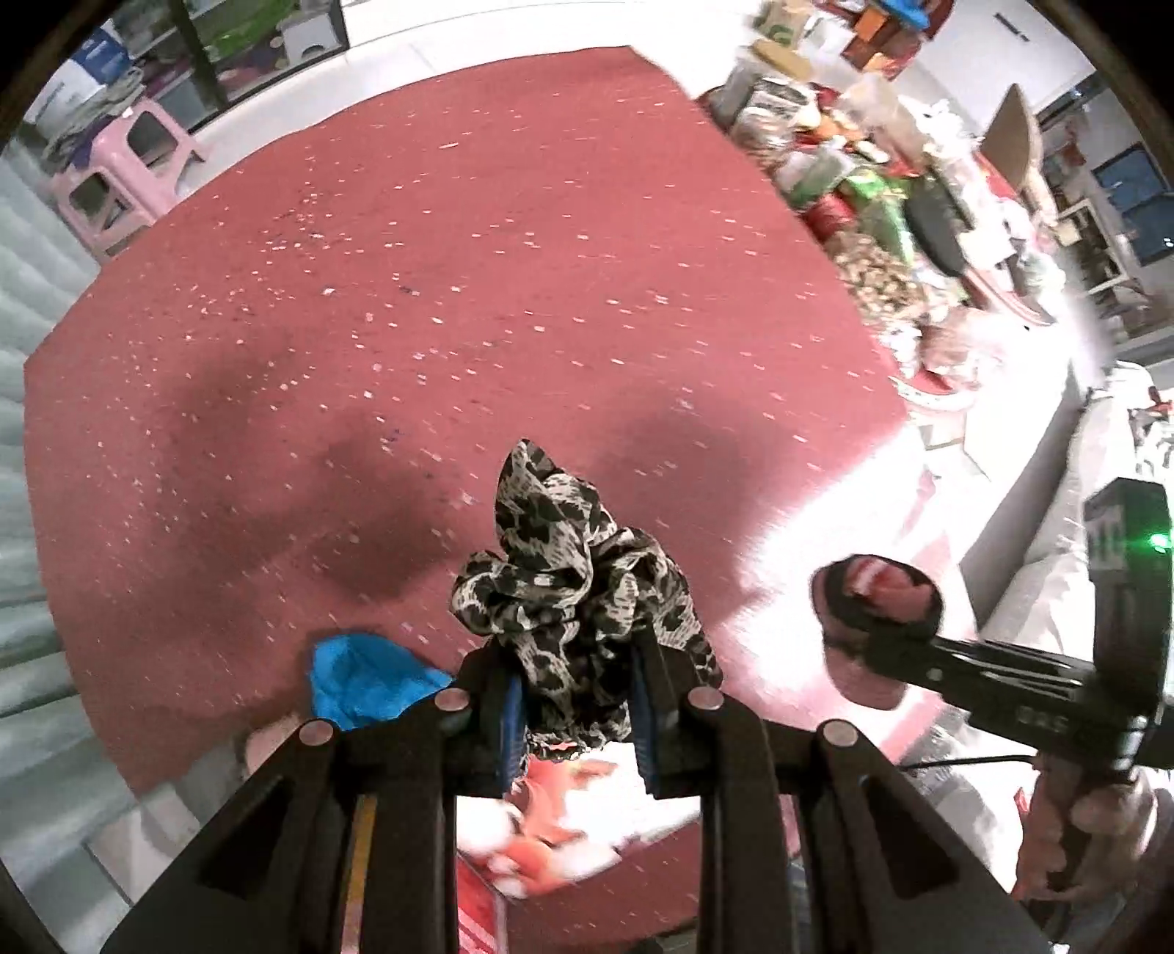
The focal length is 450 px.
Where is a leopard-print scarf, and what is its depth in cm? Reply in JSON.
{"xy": [580, 581], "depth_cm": 10.2}
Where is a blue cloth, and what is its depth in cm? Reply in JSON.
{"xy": [365, 680], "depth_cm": 21.1}
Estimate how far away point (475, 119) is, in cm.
26.4
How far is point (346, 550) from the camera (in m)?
0.23
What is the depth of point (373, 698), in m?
0.20
